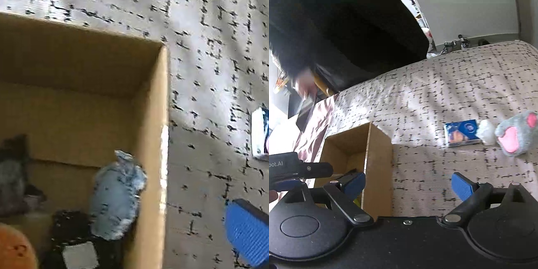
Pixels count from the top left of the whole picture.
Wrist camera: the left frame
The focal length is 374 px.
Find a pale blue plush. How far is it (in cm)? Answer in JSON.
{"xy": [118, 200], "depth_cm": 27.2}
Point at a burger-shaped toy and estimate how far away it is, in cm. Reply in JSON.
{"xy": [5, 260], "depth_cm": 24.6}
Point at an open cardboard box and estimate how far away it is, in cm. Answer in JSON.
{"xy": [163, 130], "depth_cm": 24.2}
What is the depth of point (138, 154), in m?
0.291
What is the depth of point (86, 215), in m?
0.292
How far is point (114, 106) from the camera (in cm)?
33.8
